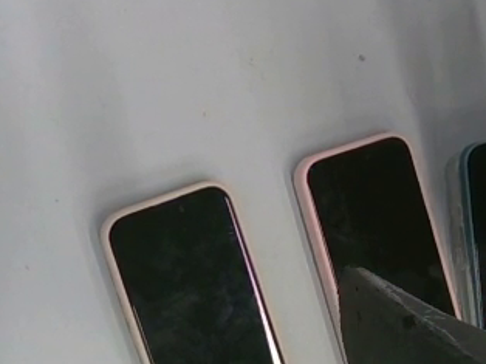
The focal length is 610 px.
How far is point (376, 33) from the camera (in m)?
0.358
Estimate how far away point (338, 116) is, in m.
0.351
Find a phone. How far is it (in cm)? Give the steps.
Pixel: (194, 305)
Endpoints: (138, 351), (266, 308)
Size in the image = √((266 - 138)² + (351 - 308)²) = 135 px
Physical size ≈ 7.2 cm
Depth = focal length · physical size / size in the image = 610 · 7.2 / 135 = 32.5 cm
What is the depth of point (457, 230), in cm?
36.8
